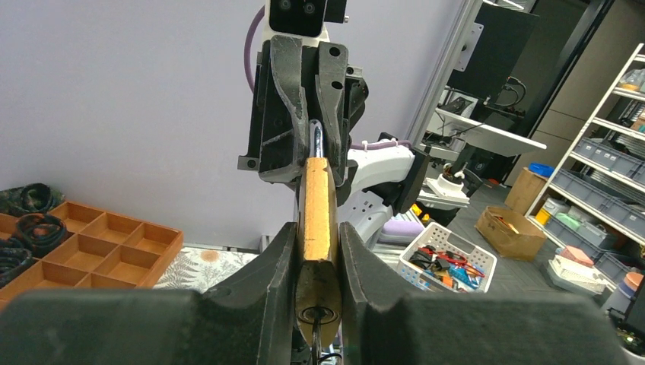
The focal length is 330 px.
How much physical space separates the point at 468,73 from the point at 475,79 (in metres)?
0.025

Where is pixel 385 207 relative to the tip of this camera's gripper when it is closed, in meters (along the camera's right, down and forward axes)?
(0.108, 0.019, 0.417)

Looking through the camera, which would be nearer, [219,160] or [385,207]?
[385,207]

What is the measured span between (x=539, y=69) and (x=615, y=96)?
3.022 ft

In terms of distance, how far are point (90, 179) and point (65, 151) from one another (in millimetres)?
72

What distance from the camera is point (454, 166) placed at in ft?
4.672

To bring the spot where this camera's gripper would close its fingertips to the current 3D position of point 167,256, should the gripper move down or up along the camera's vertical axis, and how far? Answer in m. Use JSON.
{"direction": "down", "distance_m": 0.127}

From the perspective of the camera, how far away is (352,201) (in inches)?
22.86

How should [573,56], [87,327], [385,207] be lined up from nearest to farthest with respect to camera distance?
[87,327], [385,207], [573,56]

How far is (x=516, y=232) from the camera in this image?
9.639 feet

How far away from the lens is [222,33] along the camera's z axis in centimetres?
63.0

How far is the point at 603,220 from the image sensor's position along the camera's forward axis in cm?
320.6

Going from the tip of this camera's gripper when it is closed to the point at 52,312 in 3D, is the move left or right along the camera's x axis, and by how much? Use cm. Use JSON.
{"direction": "left", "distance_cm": 2.5}

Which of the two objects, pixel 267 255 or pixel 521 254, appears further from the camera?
pixel 521 254

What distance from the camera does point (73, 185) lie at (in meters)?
0.710

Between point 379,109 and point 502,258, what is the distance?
2.799 m

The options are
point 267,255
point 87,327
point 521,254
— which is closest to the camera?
point 87,327

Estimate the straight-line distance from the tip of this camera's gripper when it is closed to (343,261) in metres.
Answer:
0.051

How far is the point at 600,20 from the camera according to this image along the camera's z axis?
3.887 m

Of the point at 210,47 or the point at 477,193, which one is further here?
the point at 477,193

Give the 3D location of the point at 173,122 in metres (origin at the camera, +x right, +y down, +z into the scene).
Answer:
(-0.319, -0.134, 0.691)

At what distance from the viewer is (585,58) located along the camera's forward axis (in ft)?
13.206

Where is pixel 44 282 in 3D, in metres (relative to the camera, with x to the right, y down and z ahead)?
(-0.491, 0.169, 0.568)

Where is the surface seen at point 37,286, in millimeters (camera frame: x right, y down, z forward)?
(-495, 173, 559)

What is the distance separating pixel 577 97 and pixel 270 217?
4863 millimetres

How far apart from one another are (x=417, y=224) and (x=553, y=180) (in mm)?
3678

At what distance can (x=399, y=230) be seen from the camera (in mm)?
1029
